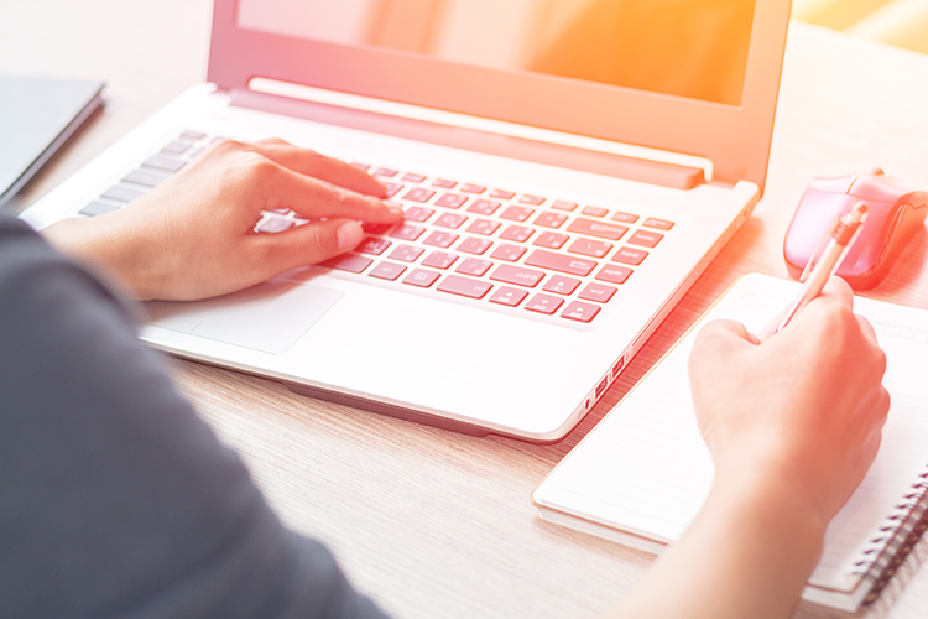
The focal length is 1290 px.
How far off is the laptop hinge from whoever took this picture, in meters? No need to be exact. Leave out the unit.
0.79

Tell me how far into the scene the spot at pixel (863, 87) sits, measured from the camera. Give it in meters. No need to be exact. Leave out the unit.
0.88

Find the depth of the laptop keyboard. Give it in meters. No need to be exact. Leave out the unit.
0.71

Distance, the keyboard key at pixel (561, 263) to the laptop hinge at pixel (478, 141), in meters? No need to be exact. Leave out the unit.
0.14

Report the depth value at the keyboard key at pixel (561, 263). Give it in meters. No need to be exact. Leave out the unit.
0.68

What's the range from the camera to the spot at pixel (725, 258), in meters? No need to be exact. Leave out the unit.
0.72

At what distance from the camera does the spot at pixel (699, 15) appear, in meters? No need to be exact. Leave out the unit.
0.72

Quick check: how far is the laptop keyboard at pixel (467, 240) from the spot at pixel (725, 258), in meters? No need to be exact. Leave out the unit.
0.15

